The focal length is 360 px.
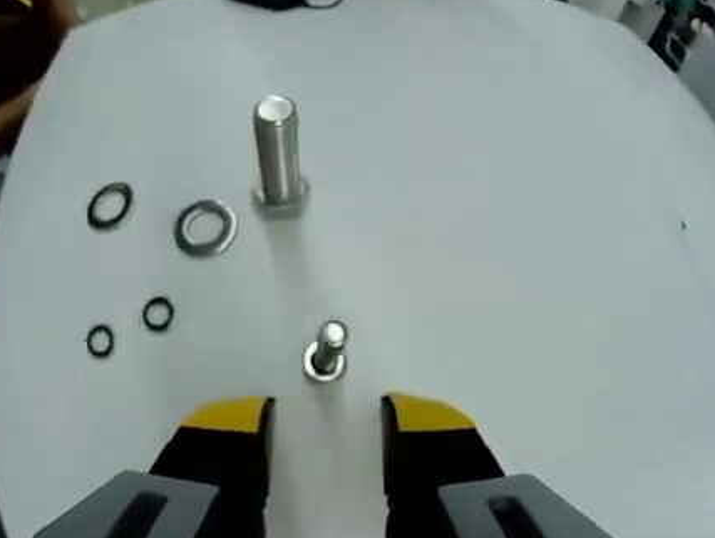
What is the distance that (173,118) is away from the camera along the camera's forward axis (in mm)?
216

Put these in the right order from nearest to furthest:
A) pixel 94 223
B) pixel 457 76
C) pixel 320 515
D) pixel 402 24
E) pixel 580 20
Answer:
pixel 320 515 < pixel 94 223 < pixel 457 76 < pixel 402 24 < pixel 580 20

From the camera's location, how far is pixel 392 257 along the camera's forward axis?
0.625 ft

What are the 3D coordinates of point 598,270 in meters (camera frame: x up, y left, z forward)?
(-0.005, -0.170, 0.207)

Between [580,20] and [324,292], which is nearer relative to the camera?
[324,292]

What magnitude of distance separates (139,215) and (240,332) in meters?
0.097

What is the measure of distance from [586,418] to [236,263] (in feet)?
0.720

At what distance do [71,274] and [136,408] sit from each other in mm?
91

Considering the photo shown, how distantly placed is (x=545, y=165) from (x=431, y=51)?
155 millimetres

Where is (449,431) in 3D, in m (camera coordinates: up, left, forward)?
(-0.042, -0.024, 0.083)

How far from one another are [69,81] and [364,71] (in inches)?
11.60

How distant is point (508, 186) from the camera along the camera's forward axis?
0.225 m

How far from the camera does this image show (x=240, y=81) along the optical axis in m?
0.239

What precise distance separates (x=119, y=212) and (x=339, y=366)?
6.21 inches

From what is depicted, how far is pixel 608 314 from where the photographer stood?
0.194 meters

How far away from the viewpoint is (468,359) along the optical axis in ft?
0.563

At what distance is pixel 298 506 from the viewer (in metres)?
0.132

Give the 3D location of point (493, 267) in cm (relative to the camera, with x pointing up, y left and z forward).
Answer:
(0.0, -7.9, 19.6)

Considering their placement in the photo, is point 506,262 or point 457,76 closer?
point 506,262

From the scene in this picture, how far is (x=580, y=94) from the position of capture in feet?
1.009

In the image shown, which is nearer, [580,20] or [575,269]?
[575,269]

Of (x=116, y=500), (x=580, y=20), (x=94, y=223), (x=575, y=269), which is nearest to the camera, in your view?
(x=116, y=500)

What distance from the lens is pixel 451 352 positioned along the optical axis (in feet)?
0.565
